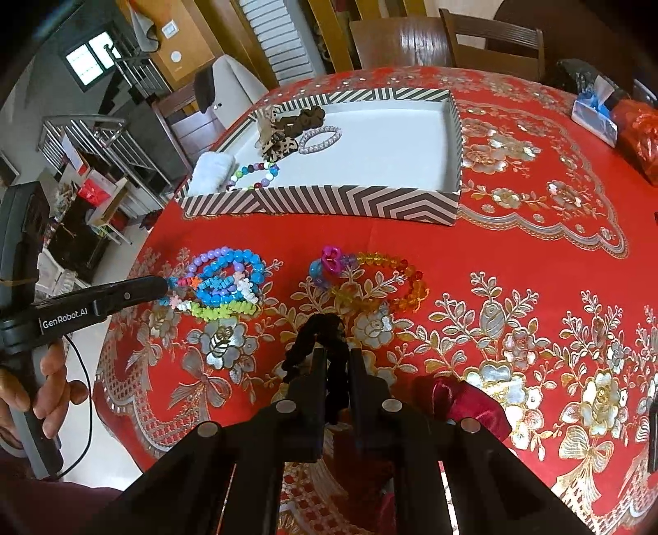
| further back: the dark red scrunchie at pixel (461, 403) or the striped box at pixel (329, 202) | striped box |
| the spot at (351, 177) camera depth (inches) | 9.3 |
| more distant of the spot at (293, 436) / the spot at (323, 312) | spot at (323, 312) |
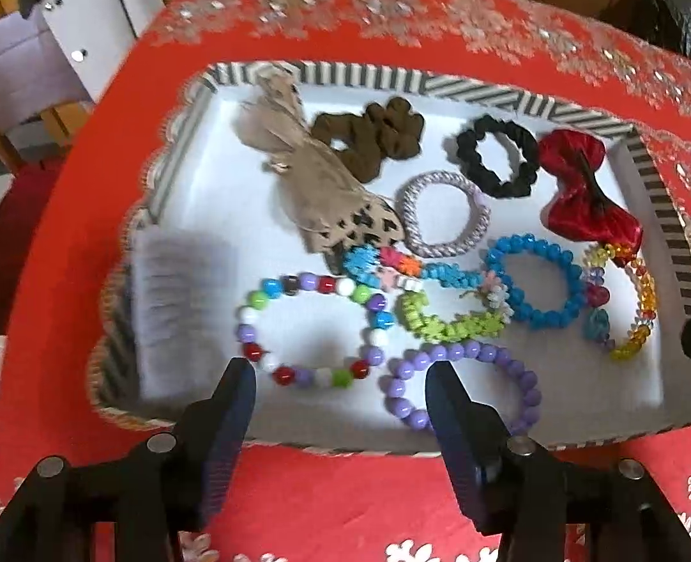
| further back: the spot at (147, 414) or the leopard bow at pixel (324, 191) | leopard bow at pixel (324, 191) |
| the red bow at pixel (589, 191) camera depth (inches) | 8.9 |
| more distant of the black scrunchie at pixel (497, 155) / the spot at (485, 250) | black scrunchie at pixel (497, 155) |
